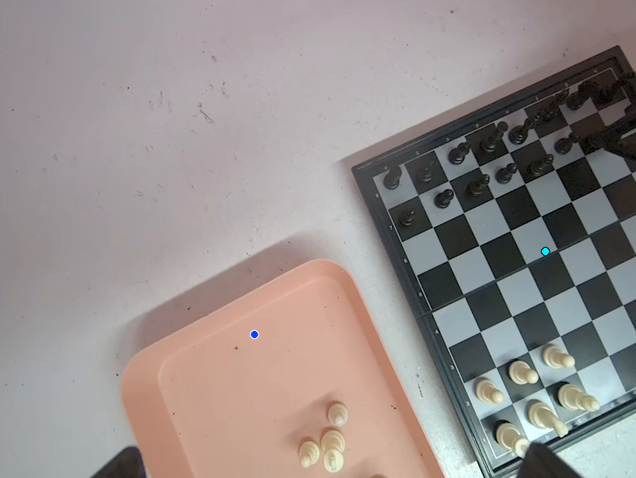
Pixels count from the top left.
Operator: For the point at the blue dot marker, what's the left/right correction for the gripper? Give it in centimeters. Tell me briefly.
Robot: Maybe 5.8 cm to the left.
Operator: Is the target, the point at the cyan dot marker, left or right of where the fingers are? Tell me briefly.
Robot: The answer is right.
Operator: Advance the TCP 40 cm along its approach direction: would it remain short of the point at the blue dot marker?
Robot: no
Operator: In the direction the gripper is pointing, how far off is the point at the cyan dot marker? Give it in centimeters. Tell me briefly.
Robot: Around 20.5 cm forward.
